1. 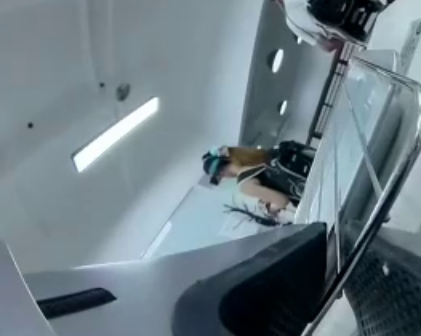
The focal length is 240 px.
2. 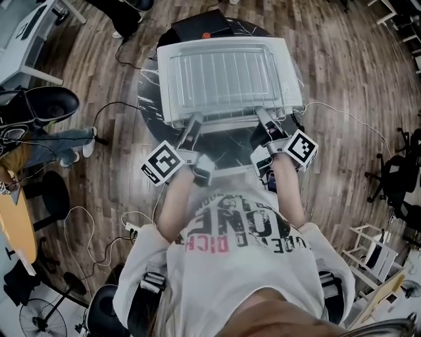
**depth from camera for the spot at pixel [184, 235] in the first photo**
3.27 meters from the camera.

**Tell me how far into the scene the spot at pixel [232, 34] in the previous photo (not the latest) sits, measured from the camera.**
The spot at pixel [232, 34] in the previous photo (not the latest) sits about 3.15 meters away.

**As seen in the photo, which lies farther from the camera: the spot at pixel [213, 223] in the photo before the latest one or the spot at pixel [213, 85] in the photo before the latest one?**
It's the spot at pixel [213, 85] in the photo before the latest one.

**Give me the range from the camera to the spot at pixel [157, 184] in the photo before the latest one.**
Looks like 3.83 meters.

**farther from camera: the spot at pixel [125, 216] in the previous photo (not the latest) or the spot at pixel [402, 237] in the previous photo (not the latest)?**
The spot at pixel [125, 216] in the previous photo (not the latest), by depth.

